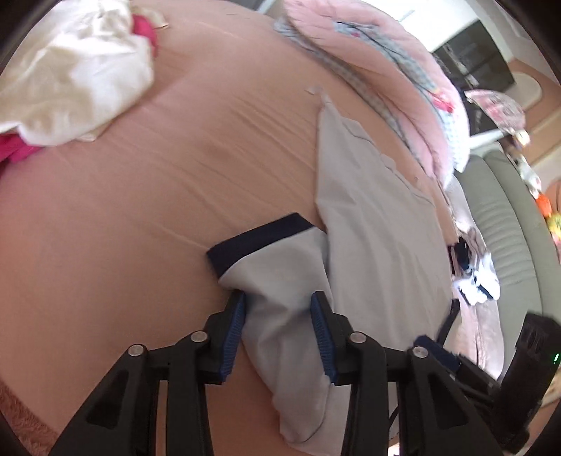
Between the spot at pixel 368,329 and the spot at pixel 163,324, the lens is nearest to the spot at pixel 163,324.
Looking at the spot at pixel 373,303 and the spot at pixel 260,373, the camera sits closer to the spot at pixel 260,373.
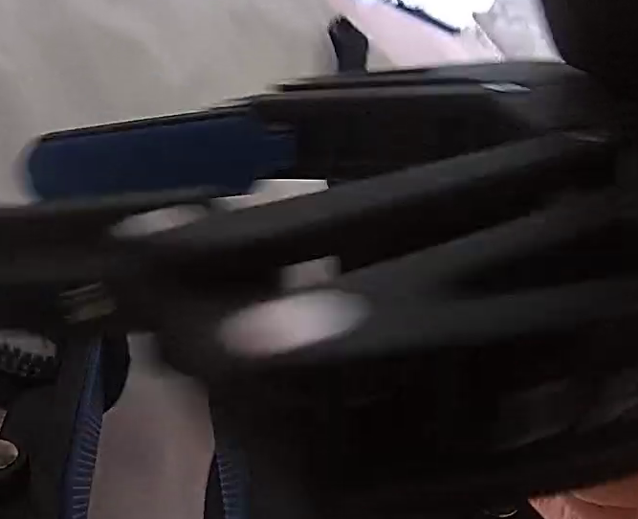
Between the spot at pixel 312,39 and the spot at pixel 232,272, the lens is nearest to the spot at pixel 232,272.
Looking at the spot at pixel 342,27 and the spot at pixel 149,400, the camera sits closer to the spot at pixel 149,400.
